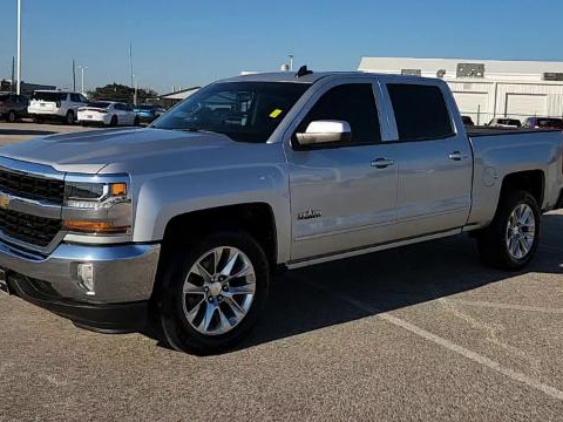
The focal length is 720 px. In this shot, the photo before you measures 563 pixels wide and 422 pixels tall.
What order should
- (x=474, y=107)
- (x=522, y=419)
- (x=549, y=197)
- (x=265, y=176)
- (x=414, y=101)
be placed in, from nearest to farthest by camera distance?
(x=522, y=419), (x=265, y=176), (x=414, y=101), (x=549, y=197), (x=474, y=107)

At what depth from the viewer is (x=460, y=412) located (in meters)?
3.99

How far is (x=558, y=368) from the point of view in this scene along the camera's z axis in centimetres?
469

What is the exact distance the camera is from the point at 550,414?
13.1 feet

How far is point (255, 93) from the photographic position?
5858 millimetres

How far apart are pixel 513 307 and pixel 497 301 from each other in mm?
193

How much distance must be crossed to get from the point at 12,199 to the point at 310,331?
2276 millimetres

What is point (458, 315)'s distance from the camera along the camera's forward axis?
5.80 metres

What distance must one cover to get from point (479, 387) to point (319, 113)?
2.35m

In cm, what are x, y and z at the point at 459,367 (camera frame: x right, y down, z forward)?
(114, 101, 466)

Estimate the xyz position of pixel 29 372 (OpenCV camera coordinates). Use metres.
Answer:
(-1.54, 0.98, 4.41)

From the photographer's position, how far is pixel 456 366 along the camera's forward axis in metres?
4.68

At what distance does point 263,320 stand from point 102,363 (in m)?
1.39

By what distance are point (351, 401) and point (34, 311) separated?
2789 mm

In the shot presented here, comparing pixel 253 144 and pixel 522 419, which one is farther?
pixel 253 144

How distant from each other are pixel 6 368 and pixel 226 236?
159 centimetres

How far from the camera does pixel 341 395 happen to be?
4.16 m

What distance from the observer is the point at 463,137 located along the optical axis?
6780mm

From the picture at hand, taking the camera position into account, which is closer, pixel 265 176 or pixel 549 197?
pixel 265 176

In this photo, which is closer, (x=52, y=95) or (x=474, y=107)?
(x=52, y=95)

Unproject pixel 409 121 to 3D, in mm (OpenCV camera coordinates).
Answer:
(1118, -781, 6306)

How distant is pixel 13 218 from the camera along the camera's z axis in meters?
4.79

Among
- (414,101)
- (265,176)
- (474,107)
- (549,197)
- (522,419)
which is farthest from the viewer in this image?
(474,107)
